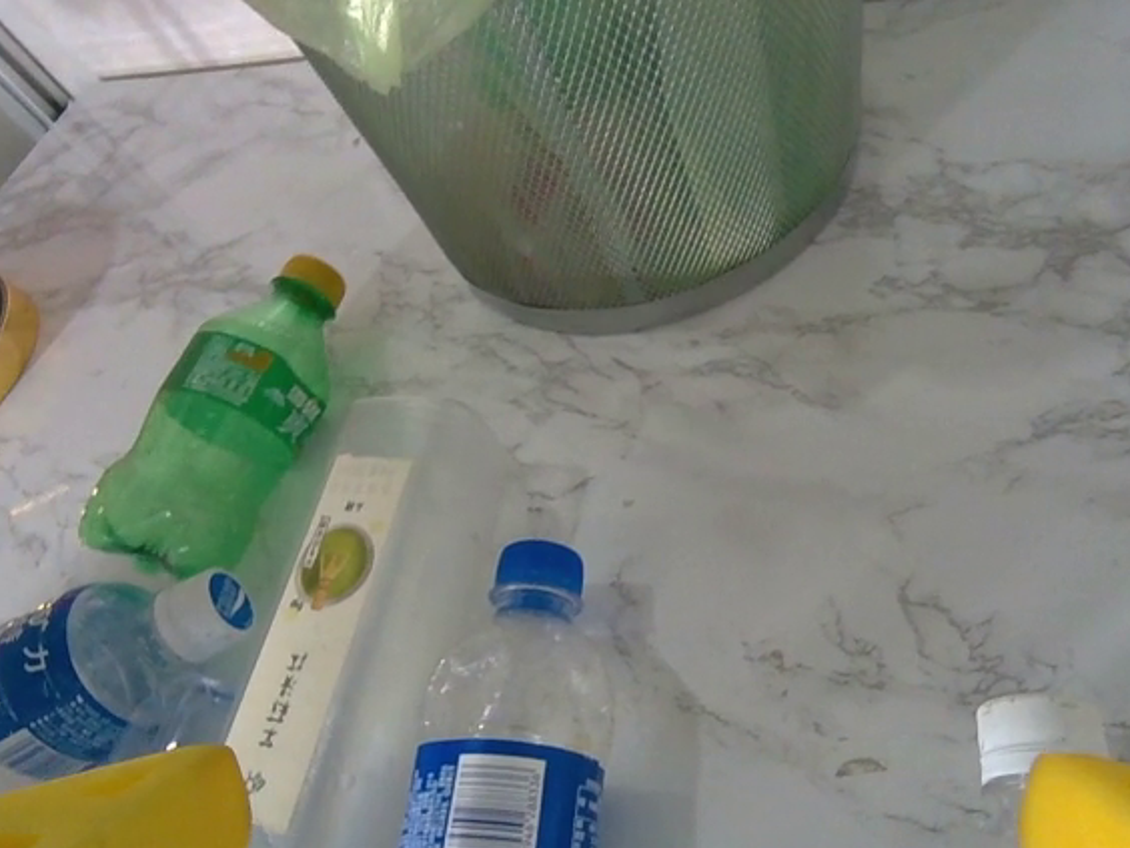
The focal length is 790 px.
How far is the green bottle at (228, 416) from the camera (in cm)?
36.1
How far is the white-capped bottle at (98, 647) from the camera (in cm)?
28.7
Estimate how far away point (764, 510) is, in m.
0.293
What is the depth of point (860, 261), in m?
0.337
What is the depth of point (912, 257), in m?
0.330
